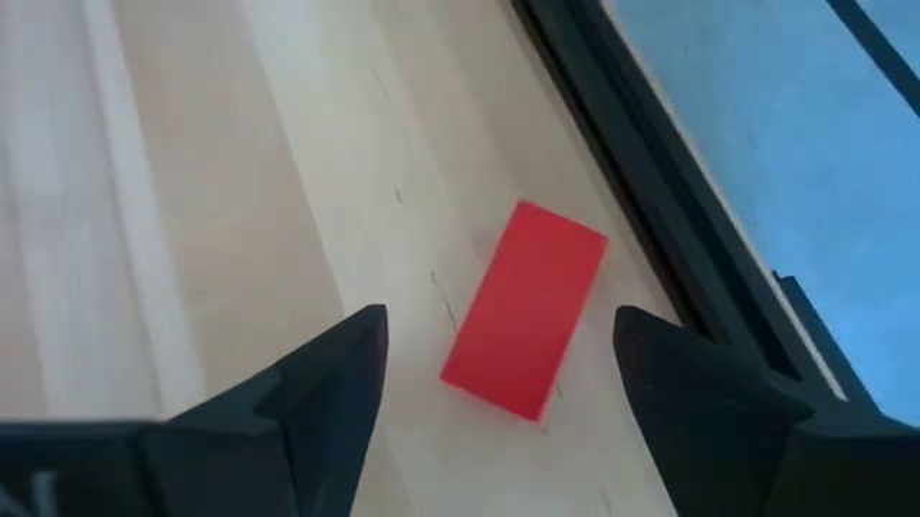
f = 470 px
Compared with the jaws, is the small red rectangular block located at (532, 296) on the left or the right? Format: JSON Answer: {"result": "right"}
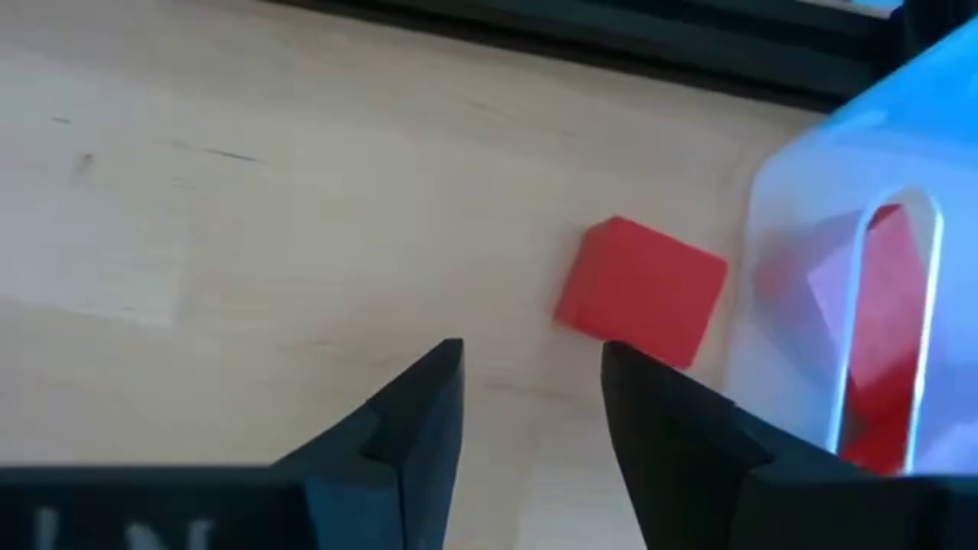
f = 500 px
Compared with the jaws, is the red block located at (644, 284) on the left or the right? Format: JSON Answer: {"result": "right"}
